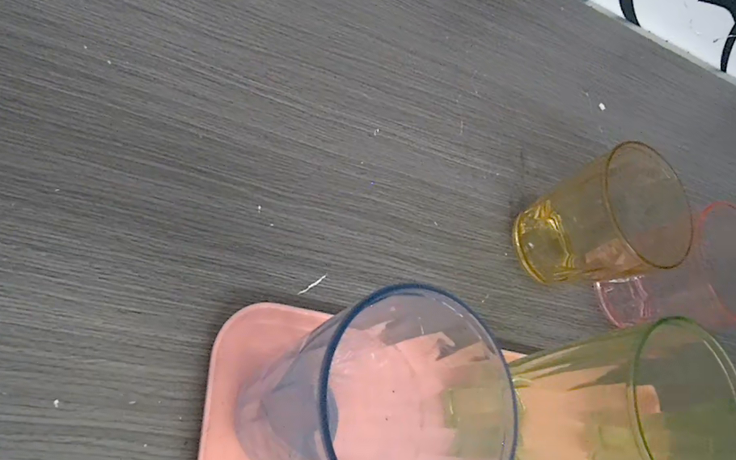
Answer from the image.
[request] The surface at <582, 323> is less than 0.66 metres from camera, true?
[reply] yes
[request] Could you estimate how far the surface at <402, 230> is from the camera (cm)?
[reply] 39.5 centimetres
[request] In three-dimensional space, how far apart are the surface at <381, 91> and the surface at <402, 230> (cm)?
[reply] 10.3 centimetres
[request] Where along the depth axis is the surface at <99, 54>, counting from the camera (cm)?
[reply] 31.6 centimetres
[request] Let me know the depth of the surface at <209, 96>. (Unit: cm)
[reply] 34.6 centimetres
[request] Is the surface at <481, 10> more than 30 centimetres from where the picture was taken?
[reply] yes
